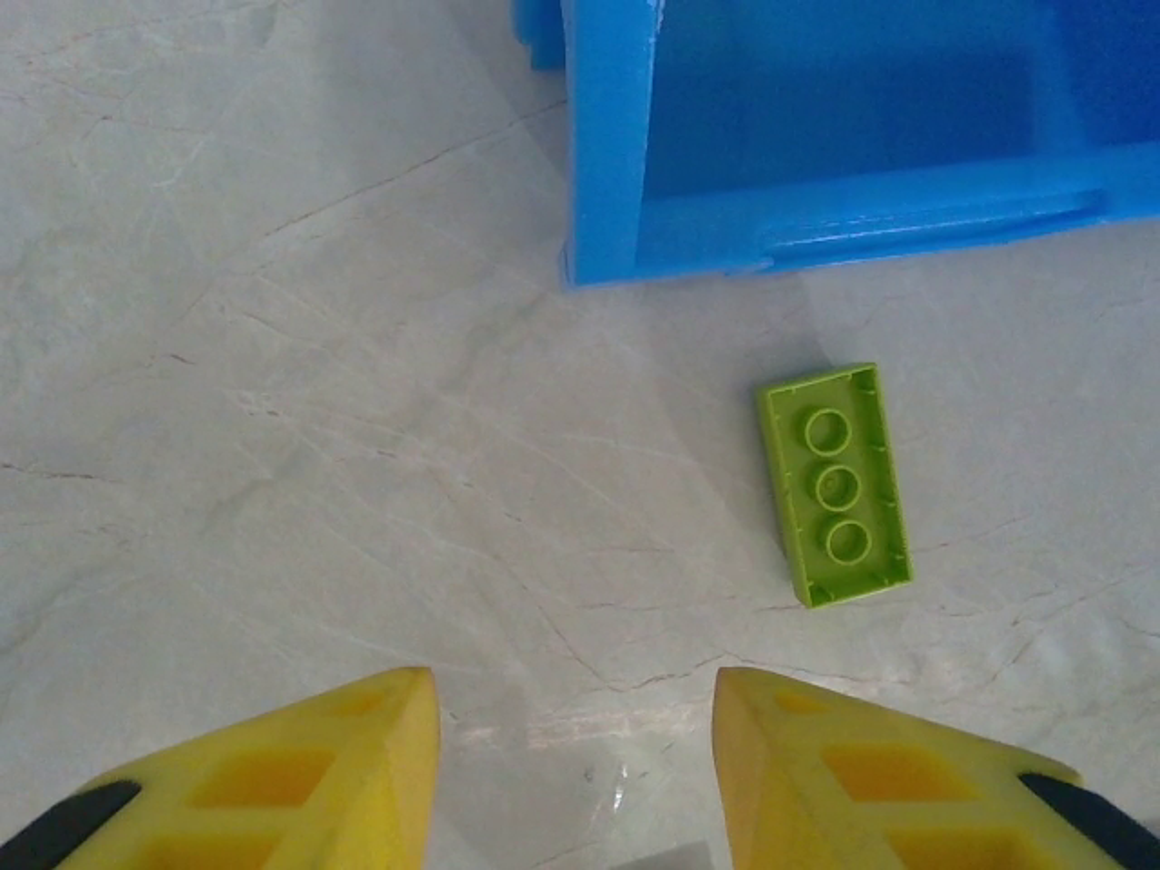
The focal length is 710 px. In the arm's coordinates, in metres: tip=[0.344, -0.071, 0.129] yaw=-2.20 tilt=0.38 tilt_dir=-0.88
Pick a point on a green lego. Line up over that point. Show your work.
Green lego: at (823, 421)
Where the gripper would land: (534, 529)
Error right in the image ≈ 0.080 m
Error up in the image ≈ 0.030 m
Image right, in the arm's axes = (cos(yaw), sin(yaw)) = (cos(-2.20), sin(-2.20)) = (-0.589, -0.808)
Image up, in the arm's axes = (-sin(yaw), cos(yaw)) = (0.808, -0.589)
Move = error right · image right + error up · image up = 0.080 · (-0.589, -0.808) + 0.030 · (0.808, -0.589) = (-0.023, -0.082) m
Goal = tip + move = (0.344, -0.071) + (-0.023, -0.082) = (0.321, -0.153) m
Distance to move = √((-0.023)² + (-0.082)²) = 0.085 m
Already lined up (within 0.02 m)? 0.085 ≥ 0.02, so no
